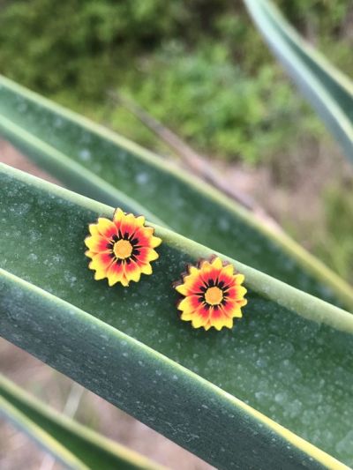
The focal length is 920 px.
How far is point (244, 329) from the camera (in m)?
0.190
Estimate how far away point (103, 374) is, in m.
0.168
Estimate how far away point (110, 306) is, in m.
0.180
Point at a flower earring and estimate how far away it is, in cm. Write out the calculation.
Pixel: (121, 248)
Edges: (94, 273), (145, 226)
Apparent size = √((145 − 94)² + (273 − 226)²) = 69 px
True size ≈ 1.4 cm
Depth = focal length × true size / apparent size = 920 × 1.4 / 69 = 18.7 cm
